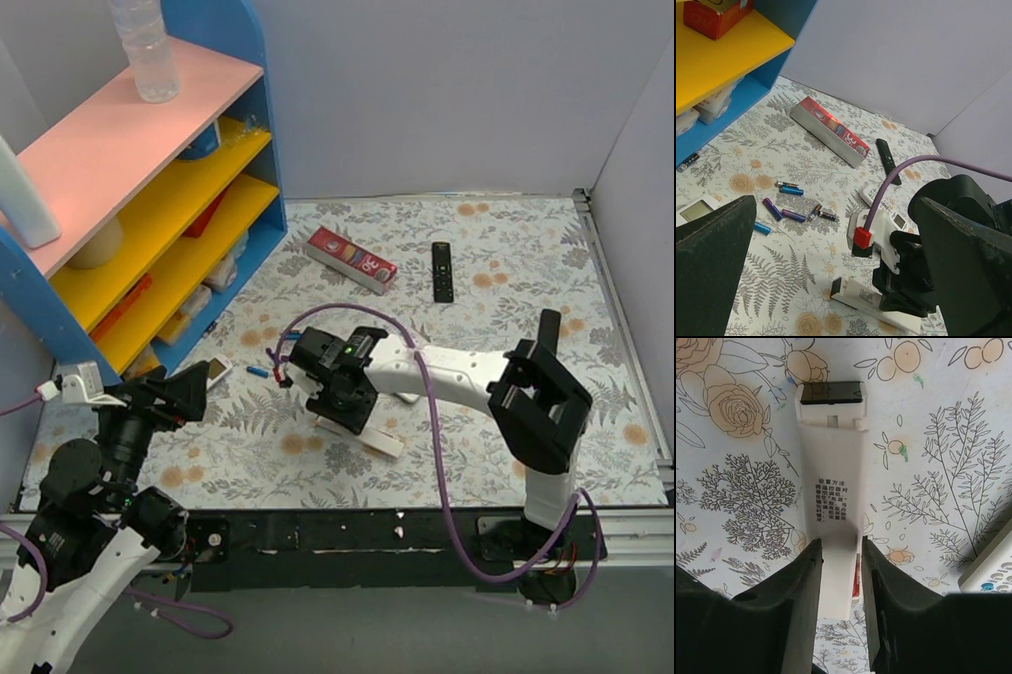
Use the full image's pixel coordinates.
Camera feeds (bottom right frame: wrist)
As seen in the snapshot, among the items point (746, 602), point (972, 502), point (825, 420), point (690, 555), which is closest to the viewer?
point (746, 602)

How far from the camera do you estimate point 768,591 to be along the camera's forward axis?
7.7 cm

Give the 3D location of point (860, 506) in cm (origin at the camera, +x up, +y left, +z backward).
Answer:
(-0.1, -0.8, -13.2)

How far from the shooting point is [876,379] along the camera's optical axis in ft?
0.407

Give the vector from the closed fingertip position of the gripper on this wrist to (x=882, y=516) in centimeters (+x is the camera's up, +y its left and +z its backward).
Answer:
(1.4, -2.6, -2.8)

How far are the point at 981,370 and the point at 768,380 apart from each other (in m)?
0.095

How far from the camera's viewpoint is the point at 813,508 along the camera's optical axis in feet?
0.441

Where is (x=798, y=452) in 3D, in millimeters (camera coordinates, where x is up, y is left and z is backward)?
(28, 24, -146)

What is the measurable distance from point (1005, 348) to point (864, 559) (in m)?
0.109

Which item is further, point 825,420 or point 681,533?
point 681,533

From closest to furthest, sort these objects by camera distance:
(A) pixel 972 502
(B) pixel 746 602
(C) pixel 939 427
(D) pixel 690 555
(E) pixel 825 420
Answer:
(B) pixel 746 602
(E) pixel 825 420
(C) pixel 939 427
(A) pixel 972 502
(D) pixel 690 555

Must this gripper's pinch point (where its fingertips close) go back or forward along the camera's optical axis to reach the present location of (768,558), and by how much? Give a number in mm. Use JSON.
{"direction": "forward", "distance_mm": 52}

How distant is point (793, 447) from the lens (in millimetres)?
144

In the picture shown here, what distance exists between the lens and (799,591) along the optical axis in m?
0.078

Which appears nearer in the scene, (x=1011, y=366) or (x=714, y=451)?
(x=1011, y=366)

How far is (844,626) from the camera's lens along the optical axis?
0.267m

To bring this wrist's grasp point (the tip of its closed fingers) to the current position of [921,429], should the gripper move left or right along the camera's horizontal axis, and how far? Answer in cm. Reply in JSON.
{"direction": "right", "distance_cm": 4.1}

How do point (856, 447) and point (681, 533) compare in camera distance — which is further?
point (681, 533)

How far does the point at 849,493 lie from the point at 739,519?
0.285 feet

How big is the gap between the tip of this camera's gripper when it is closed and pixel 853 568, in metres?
0.022

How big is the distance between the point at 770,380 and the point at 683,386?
0.130 feet

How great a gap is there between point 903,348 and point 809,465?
2.51 inches

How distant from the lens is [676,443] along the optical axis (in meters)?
0.141

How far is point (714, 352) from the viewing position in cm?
11.6

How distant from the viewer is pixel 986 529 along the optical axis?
0.187m

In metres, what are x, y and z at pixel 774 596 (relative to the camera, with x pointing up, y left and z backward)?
(-0.024, 0.019, -0.073)

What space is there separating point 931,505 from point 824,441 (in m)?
0.090
